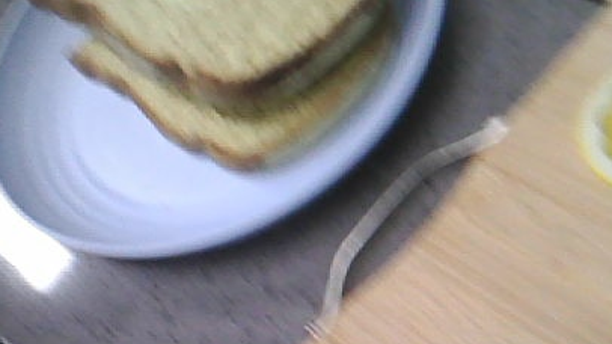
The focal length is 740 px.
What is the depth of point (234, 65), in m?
0.290
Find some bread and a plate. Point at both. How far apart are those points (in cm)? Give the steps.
Bread: at (214, 9), depth: about 30.0 cm
Plate: at (71, 151), depth: about 37.2 cm
Offset across the image: about 9.0 cm
Depth offset = 37.2 - 30.0 = 7.2 cm
Total distance = sqrt(offset across the image^2 + depth offset^2) = sqrt(9.0^2 + 7.2^2) = 11.5 cm
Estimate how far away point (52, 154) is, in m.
0.373
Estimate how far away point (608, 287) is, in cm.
24.8
